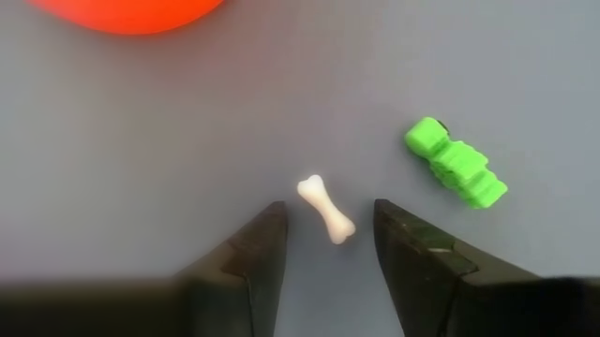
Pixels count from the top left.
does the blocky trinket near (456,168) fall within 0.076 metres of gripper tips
Yes

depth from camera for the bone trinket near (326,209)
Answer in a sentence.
Judging by eye, the bone trinket near (326,209) is 0.104 metres from the camera.

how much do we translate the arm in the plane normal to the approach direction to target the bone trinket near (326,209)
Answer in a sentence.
Lining the jaws up with the bone trinket near (326,209) requires a translation of 0.001 metres left and 0.005 metres up.

